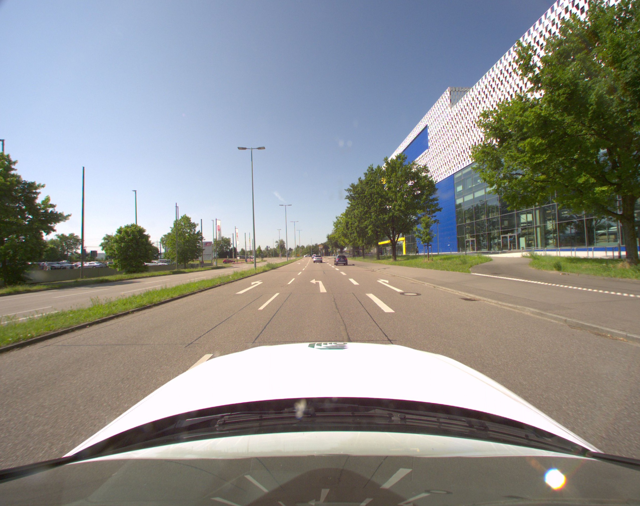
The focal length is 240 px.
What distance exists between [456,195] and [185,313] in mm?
50609

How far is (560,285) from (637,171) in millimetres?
9387

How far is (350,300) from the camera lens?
7643 millimetres

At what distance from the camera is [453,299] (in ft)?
25.8

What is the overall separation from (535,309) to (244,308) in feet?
24.8

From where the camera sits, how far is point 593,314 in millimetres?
5185

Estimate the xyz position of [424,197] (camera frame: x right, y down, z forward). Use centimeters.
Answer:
(1259, -677, 3029)

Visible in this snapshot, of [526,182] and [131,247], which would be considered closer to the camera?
[526,182]

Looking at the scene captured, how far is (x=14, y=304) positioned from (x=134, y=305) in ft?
26.8

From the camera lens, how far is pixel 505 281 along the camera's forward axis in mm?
10265

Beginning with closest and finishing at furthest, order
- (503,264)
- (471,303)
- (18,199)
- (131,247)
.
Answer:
(471,303) < (503,264) < (18,199) < (131,247)

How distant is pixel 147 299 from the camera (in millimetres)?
7581

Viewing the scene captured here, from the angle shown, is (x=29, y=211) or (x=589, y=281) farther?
(x=29, y=211)

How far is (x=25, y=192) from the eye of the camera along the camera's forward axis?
19720mm

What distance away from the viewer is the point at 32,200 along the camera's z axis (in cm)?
1906

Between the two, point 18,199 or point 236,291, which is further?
point 18,199

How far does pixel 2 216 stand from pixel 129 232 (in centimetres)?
1154

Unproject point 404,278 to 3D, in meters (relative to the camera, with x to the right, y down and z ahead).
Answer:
(4.99, 1.64, 14.96)

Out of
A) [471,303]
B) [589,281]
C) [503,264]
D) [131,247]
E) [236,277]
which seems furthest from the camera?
[131,247]

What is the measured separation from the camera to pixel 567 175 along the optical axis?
12140mm

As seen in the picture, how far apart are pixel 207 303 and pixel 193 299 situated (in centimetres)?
112

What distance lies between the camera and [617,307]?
562 centimetres

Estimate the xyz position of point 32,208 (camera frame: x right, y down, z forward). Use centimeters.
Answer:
(-2351, -345, 1928)
